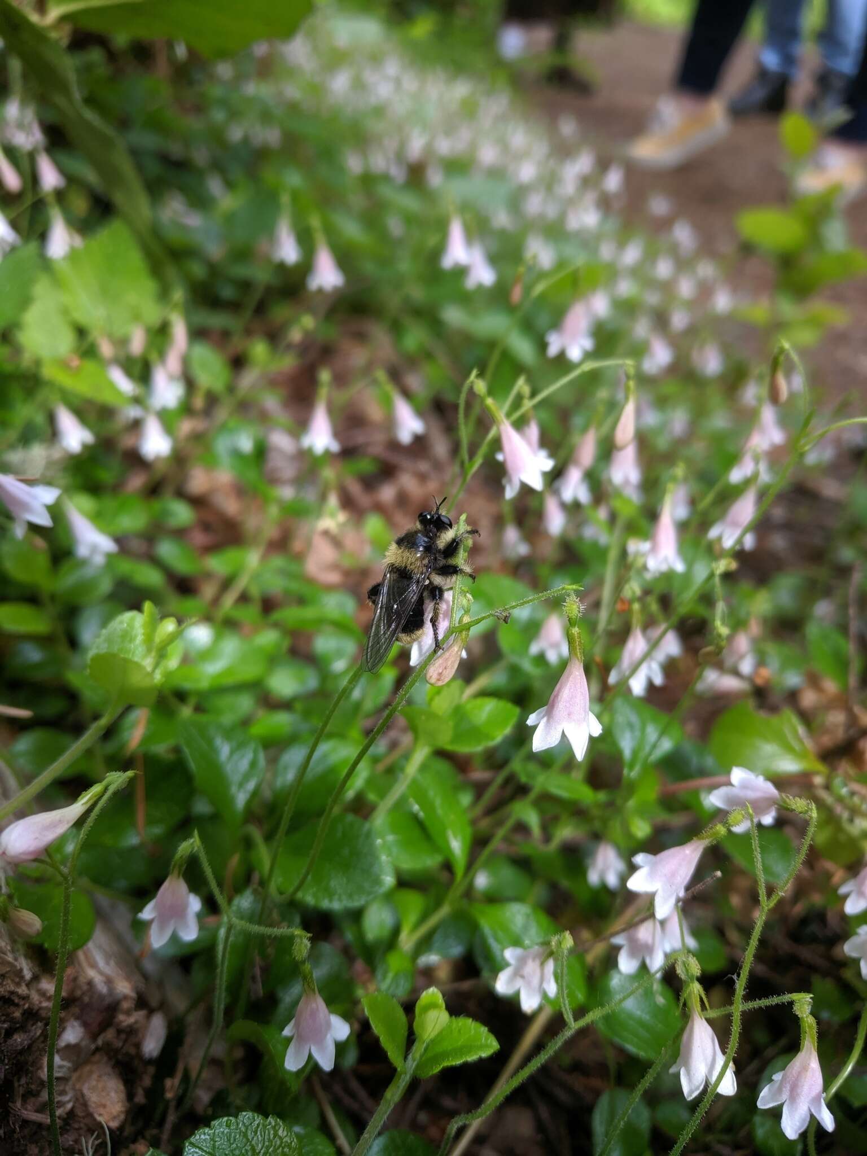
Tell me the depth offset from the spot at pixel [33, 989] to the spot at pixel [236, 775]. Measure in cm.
The spot at pixel [236, 775] is farther by 2.1 cm.

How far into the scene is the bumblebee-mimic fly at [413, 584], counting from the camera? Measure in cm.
It's about 10.8 cm away.

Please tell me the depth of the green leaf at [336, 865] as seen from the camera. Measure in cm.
Roughly 11.2 cm from the viewpoint.

